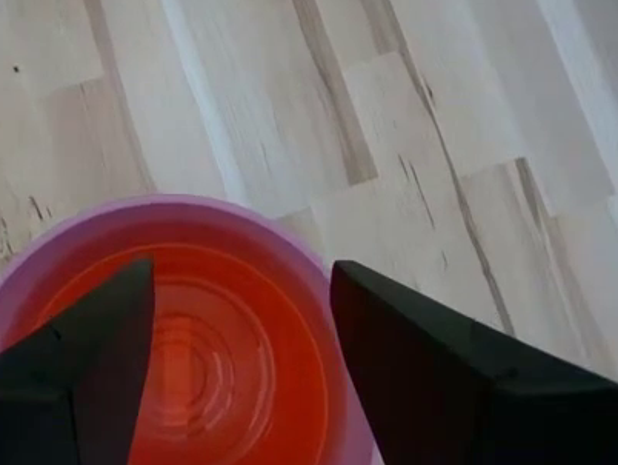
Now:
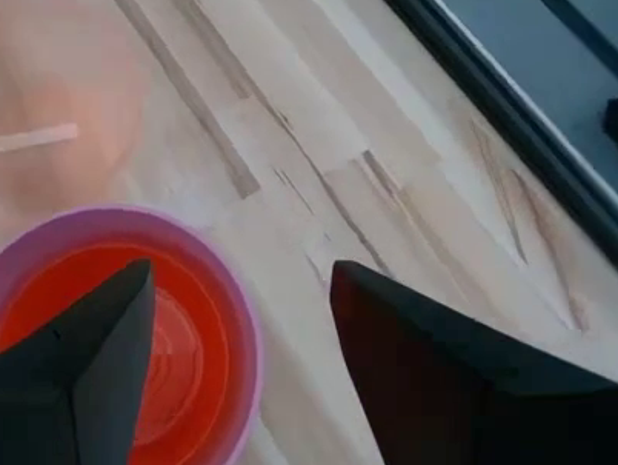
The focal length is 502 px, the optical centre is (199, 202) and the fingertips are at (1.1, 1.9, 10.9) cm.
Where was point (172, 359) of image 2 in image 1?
[236, 375]
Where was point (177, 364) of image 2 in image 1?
[241, 382]
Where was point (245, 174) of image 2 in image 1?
[362, 156]
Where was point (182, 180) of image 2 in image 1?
[279, 143]
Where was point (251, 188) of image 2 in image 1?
[365, 175]
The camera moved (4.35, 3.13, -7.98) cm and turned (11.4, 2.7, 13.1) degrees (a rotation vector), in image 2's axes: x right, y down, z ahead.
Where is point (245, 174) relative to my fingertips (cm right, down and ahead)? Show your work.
In image 1: (362, 156)
Lens distortion: small
With the camera's turn undone = (362, 156) rotated by (-11.4, -2.7, -13.1) degrees = (333, 223)
Parallax in x = 333 - 245 = 88 px
Pixels from centre = 333 - 199 = 134 px
Depth = (focal length · move right - pixels from centre · move ahead) / parallax = (502 · 4.35 - 134 · (-7.98)) / 88 = (2183.7 - (-1069.32)) / 88 = 3253.02 / 88 = 37.0 cm
Right of the camera = (x - centre x) · depth / focal length = (245 - 199) · 37.0 / 502 = 3.4 cm
Down from the camera = (y - centre y) · depth / focal length = (174 - 202) · 37.0 / 502 = -2.1 cm
From the fingertips = (right, down, depth) - fingertips = (3.4, -2.1, 37.0) - (1.1, 1.9, 10.9) = (2.3, -4.0, 26.1) cm
Would closing now pinch that exact spot? no
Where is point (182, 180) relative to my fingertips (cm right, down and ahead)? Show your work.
In image 1: (279, 143)
Lens distortion: small
With the camera's turn undone = (279, 143) rotated by (-11.4, -2.7, -13.1) degrees = (251, 229)
Parallax in x = 251 - 182 = 69 px
Pixels from centre = 251 - 199 = 52 px
Depth = (focal length · move right - pixels from centre · move ahead) / parallax = (502 · 4.35 - 52 · (-7.98)) / 69 = (2183.7 - (-414.96)) / 69 = 2598.66 / 69 = 37.7 cm
Right of the camera = (x - centre x) · depth / focal length = (182 - 199) · 37.7 / 502 = -1.3 cm
Down from the camera = (y - centre y) · depth / focal length = (180 - 202) · 37.7 / 502 = -1.7 cm
From the fingertips = (right, down, depth) - fingertips = (-1.3, -1.7, 37.7) - (1.1, 1.9, 10.9) = (-2.4, -3.6, 26.8) cm
Would closing now pinch that exact spot? no
